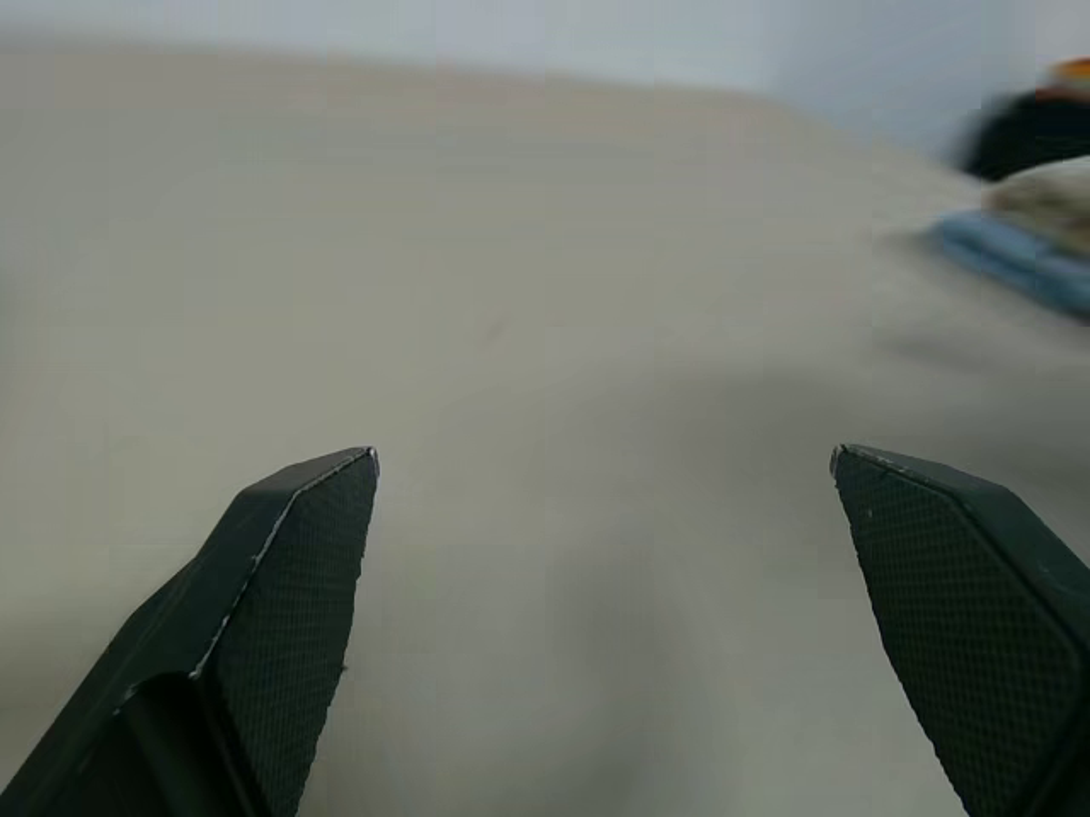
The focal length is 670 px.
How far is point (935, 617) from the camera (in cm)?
7.7
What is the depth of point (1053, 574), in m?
0.06
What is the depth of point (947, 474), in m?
0.08
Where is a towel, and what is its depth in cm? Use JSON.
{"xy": [1000, 251], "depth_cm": 44.3}
